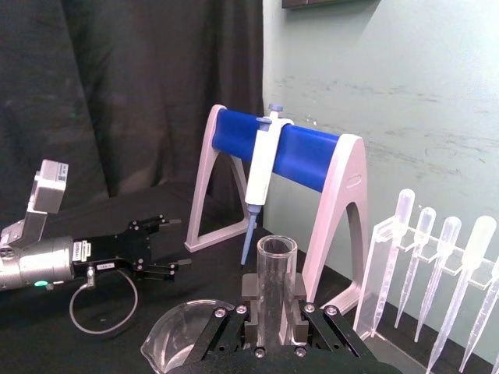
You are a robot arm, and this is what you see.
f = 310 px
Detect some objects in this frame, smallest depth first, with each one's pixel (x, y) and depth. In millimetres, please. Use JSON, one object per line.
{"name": "white and blue micropipette", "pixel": [484, 227], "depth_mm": 257}
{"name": "white and blue micropipette", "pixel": [451, 227], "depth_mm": 279}
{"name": "white and blue micropipette", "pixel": [427, 216], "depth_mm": 297}
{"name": "clear glass beaker", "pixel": [172, 338], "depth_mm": 307}
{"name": "white and blue micropipette", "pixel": [401, 217], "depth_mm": 322}
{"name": "clear acrylic rack", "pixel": [381, 347], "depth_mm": 397}
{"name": "white and blue micropipette", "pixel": [267, 138], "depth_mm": 403}

